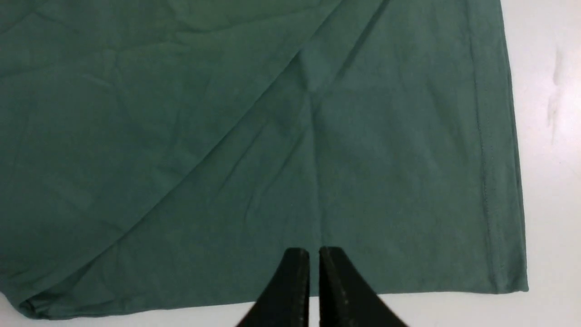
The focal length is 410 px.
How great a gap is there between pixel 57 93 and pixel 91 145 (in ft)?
0.154

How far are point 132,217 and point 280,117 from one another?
0.140m

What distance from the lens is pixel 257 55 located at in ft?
1.009

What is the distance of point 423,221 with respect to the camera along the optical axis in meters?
0.301

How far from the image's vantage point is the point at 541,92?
28.9 cm

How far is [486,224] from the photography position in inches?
11.68

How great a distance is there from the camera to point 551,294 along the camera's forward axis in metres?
0.295

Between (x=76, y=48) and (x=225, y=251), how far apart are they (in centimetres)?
19.3

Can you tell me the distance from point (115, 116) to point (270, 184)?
0.430 feet

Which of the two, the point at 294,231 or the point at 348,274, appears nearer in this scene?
the point at 348,274

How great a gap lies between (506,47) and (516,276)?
16.3 centimetres

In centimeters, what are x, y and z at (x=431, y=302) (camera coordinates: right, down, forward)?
(9.7, 9.7, 30.3)

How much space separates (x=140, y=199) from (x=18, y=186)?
97mm

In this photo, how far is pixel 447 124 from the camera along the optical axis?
0.973 feet

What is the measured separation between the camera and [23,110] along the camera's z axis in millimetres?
320

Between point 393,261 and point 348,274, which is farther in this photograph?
point 393,261

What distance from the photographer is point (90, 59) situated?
31.8 cm

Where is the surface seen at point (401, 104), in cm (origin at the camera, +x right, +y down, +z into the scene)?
(7.4, -4.8, 29.9)

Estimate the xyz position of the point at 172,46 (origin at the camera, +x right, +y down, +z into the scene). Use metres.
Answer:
(-0.096, -0.094, 0.313)

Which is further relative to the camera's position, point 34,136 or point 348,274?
point 34,136

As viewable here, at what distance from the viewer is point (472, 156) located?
0.971ft
